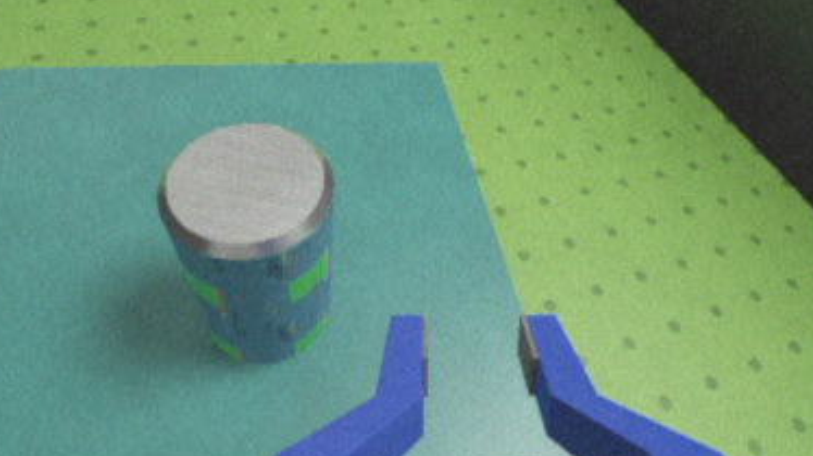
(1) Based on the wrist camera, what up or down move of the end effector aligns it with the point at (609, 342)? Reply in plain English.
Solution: Aligning the fingers with the point at (609, 342), as seen in the wrist camera, takes a vertical move of 12.4 centimeters down.
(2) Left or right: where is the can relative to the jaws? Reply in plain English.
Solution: Relative to the gripper, the can is on the left.
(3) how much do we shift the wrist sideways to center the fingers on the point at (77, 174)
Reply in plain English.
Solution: The arm's lateral step to align the jaws with the point at (77, 174) is 23.2 centimeters left.
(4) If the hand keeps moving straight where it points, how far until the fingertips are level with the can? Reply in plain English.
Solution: The approach depth from the fingertips to the can is about 5.6 centimeters.
